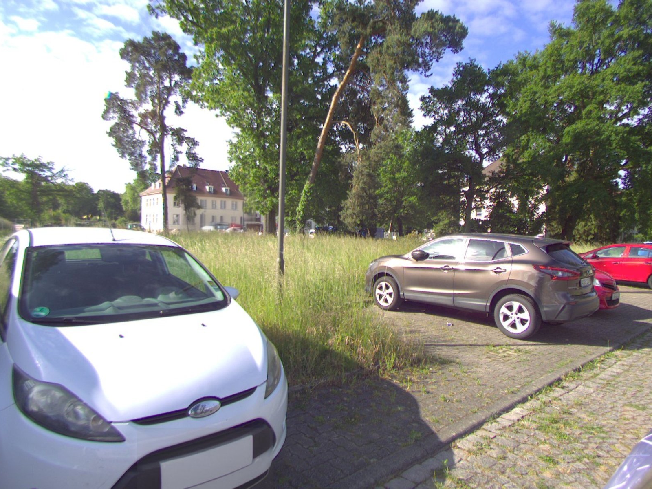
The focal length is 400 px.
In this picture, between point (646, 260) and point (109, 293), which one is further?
point (646, 260)

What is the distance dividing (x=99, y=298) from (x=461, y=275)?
5.47 meters

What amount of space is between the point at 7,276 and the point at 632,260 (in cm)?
1656

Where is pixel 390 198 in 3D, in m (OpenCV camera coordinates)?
(9.81, -6.71, 61.47)

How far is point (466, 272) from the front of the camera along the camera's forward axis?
22.8 ft

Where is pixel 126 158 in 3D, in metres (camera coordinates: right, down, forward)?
(-20.99, -8.76, 42.83)

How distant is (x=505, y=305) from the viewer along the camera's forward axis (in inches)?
253

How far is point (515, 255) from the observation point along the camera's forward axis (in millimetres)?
6458

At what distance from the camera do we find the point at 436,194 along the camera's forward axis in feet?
121

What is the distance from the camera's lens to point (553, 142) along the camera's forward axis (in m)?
50.8

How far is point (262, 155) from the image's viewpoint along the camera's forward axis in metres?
34.0

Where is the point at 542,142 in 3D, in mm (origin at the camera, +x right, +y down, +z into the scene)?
(23682, -10796, 43913)

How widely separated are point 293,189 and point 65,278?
28.9 meters

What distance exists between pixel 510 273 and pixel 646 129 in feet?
162

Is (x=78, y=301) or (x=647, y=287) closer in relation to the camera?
(x=78, y=301)

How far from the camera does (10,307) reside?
3.44 m

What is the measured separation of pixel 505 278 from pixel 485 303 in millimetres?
581

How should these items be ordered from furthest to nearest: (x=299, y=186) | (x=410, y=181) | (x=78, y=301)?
(x=410, y=181) → (x=299, y=186) → (x=78, y=301)

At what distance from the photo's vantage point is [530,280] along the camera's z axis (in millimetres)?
6124

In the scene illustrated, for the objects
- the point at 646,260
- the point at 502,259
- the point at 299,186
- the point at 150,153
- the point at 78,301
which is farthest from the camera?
the point at 150,153

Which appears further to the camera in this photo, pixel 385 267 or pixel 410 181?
pixel 410 181

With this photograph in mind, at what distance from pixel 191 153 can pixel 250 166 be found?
14.1 meters

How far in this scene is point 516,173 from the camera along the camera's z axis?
116 ft
